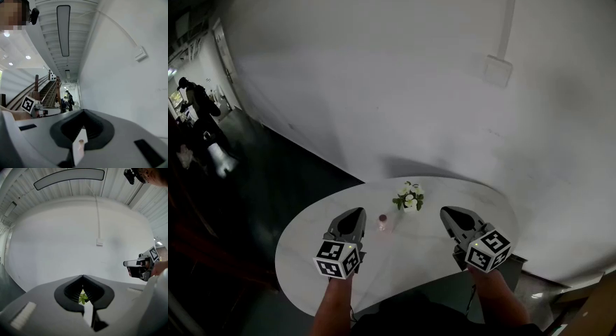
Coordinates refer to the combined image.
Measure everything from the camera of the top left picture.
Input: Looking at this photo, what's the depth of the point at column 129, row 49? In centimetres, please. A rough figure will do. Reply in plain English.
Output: In this image, the depth of the point at column 129, row 49 is roughly 32 cm.
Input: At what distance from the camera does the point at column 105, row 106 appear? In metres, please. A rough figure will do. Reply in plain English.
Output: The camera sees the point at column 105, row 106 at a depth of 0.79 m.
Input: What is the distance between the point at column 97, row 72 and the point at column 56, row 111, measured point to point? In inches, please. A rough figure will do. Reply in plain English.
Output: Measured point to point, the point at column 97, row 72 and the point at column 56, row 111 are 34 in apart.
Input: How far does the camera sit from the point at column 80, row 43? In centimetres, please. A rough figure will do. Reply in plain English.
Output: Seen from the camera, the point at column 80, row 43 lies at a depth of 142 cm.
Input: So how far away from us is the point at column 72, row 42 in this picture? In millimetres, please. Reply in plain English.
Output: The distance from the camera to the point at column 72, row 42 is 1361 mm.
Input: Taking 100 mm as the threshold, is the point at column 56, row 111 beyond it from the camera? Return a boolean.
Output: True
